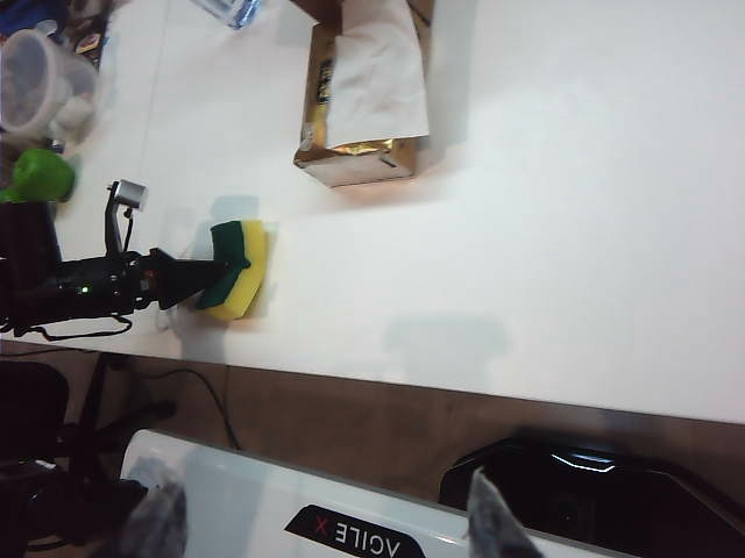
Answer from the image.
Side offset from my fingertips to the brown cardboard box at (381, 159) in centimeters?
right by 0.3 centimeters

How far ahead along the tool axis is the brown cardboard box from the TCP in centimeters?
about 35.2 centimeters

